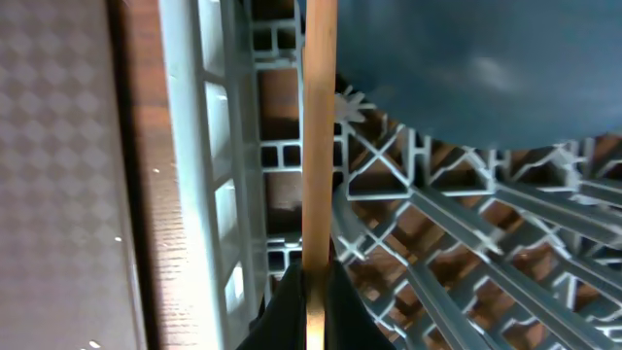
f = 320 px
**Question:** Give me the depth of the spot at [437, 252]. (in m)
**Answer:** 0.200 meters.

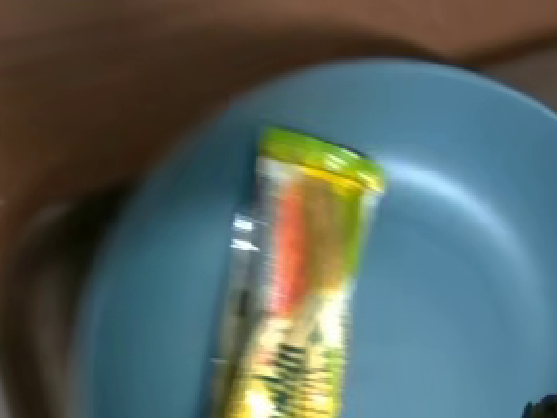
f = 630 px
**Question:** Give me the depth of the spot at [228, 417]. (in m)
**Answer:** 0.215 meters.

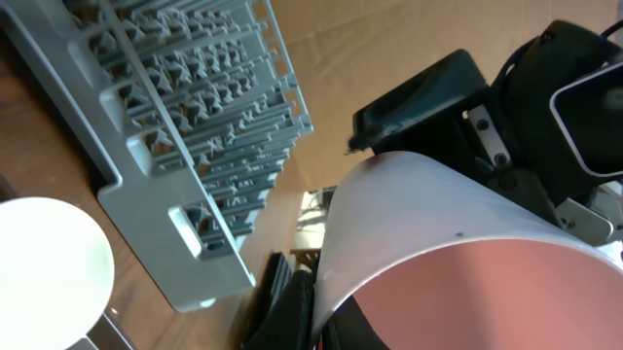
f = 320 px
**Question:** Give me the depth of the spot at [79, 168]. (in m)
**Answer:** 0.277 meters.

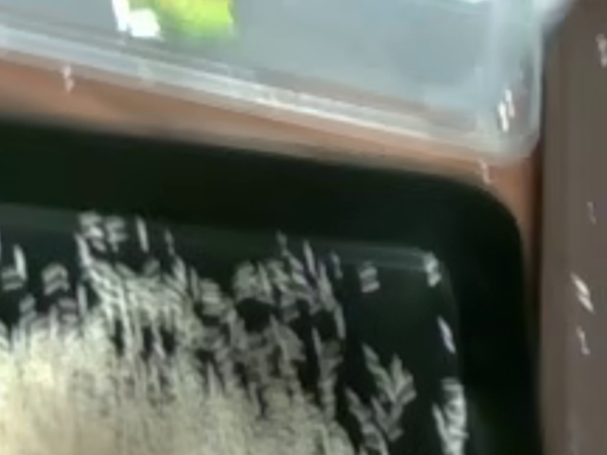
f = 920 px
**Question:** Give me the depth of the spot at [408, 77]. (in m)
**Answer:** 0.349 meters.

